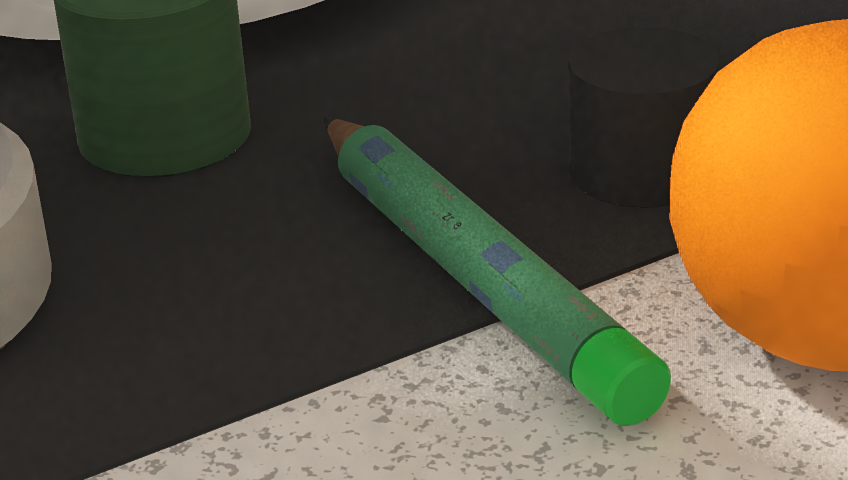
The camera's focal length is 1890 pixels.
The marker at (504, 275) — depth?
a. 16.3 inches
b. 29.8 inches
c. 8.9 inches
a
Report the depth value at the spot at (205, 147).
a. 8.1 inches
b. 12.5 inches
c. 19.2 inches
c
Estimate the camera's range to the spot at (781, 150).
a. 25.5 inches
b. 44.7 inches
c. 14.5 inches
c
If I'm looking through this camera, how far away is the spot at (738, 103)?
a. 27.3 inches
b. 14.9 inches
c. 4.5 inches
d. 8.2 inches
b
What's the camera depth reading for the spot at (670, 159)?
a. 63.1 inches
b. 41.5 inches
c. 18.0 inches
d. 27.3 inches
c
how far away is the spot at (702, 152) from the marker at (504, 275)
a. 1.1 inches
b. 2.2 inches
b
